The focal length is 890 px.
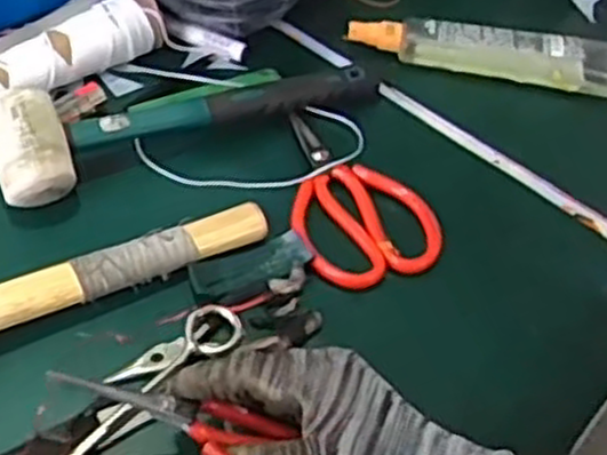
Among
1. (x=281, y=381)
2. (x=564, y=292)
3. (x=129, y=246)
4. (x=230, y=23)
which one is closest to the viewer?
(x=281, y=381)

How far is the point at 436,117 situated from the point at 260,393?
12.26 inches

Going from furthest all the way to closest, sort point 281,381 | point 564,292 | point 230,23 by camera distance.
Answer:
point 230,23 → point 564,292 → point 281,381

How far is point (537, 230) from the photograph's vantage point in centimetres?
60.5

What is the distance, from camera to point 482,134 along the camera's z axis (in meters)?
0.678

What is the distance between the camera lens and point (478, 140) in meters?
0.670

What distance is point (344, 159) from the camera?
618mm

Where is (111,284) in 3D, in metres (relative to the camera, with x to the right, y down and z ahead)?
(-0.113, 0.033, 0.522)

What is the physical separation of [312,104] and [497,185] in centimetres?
14.5

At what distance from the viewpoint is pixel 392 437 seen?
0.448 meters

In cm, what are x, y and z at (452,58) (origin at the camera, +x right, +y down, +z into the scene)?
(11.6, -13.3, 69.5)

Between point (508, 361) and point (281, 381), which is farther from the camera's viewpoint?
point (508, 361)

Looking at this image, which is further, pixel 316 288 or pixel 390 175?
pixel 390 175

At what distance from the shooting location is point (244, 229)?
1.847 feet

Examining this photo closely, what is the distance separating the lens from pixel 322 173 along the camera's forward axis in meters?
0.612

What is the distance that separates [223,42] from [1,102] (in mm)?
195

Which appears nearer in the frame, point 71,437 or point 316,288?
point 71,437

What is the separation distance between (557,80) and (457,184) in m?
0.152

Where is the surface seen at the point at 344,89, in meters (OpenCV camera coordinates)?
(0.030, -0.101, 0.649)

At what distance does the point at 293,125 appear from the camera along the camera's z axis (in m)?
0.640

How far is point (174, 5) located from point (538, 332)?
352mm

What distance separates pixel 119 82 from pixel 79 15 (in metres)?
0.058

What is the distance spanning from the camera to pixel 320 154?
24.37 inches
